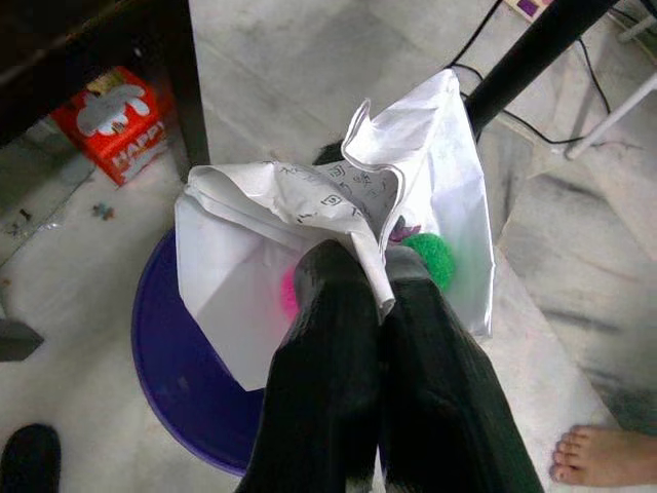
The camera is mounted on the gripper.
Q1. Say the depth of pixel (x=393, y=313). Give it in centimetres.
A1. Estimated at 6.8 cm.

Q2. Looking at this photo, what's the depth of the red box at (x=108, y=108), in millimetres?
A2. 589 mm.

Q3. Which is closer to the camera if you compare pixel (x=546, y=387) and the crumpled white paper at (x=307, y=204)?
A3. It looks like the crumpled white paper at (x=307, y=204) is nearer.

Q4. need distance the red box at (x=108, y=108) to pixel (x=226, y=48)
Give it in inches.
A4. I get 10.7 in.

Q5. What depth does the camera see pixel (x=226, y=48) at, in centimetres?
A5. 76.4 cm.

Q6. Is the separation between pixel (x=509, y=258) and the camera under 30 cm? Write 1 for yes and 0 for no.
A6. 0

